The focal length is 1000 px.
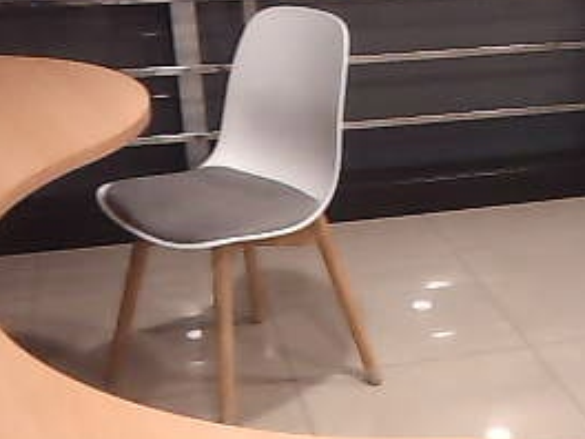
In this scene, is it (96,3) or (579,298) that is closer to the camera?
(579,298)

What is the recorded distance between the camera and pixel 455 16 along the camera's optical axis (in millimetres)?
3364

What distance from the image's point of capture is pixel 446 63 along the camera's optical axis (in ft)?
11.143

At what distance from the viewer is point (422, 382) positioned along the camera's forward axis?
2.405 meters

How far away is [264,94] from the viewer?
2.345m

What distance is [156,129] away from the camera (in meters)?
3.323

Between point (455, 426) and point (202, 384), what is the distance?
0.600 metres

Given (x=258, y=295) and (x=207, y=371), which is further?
(x=258, y=295)

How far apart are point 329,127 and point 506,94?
1.433m

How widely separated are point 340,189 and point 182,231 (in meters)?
1.368

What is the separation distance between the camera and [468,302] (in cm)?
278.8

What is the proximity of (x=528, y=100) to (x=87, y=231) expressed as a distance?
5.031 feet

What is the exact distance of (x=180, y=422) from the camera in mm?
869

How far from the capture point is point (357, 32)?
131.56 inches

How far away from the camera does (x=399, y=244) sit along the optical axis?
3189mm

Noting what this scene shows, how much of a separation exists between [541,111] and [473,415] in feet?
4.999

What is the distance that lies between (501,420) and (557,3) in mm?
1697

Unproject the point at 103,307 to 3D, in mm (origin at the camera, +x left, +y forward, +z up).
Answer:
(510, 2785, -239)

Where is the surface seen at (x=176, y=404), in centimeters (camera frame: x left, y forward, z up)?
(26.5, 230.0, -42.1)

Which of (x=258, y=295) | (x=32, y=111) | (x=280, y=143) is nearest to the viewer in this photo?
(x=32, y=111)

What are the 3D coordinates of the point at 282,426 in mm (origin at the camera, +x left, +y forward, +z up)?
(25, 2247, -465)

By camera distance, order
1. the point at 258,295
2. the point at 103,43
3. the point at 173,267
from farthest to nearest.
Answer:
the point at 103,43, the point at 173,267, the point at 258,295
